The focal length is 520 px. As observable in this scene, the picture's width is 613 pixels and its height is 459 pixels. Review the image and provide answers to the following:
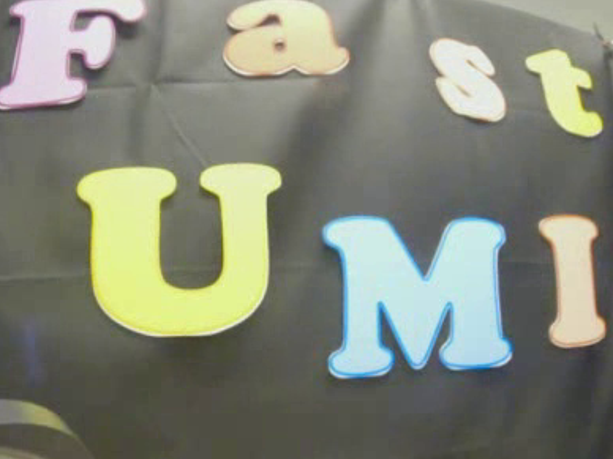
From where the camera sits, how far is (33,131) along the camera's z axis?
83.4 cm

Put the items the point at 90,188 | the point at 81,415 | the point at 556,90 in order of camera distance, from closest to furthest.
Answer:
the point at 81,415, the point at 90,188, the point at 556,90

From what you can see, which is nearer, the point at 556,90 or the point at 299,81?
the point at 299,81

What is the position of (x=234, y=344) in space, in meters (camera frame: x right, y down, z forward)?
(-0.119, 0.218, 0.816)

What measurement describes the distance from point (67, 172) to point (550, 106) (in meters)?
1.050

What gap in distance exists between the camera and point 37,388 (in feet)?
2.369

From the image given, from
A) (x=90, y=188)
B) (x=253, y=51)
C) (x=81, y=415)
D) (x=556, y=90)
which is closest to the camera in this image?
(x=81, y=415)

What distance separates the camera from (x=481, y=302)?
0.926m

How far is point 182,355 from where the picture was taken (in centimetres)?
79.3

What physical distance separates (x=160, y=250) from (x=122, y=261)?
6.8cm

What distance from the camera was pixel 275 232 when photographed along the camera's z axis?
87.4 centimetres

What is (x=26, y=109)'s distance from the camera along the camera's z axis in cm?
84.0

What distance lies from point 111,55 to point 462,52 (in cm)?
73.4

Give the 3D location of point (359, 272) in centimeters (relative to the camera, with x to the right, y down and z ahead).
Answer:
(9.4, 8.3, 88.9)

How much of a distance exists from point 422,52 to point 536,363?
761 millimetres

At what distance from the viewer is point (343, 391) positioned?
2.741ft

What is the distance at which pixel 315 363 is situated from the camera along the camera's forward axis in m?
0.837

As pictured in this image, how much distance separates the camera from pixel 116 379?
2.489 feet

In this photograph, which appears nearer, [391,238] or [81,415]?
[81,415]

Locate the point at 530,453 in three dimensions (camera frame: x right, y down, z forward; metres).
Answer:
(0.494, 0.490, 0.886)

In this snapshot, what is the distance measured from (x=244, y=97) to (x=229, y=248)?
332 mm

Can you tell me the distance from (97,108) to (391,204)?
575 millimetres

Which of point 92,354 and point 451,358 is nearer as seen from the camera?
point 92,354
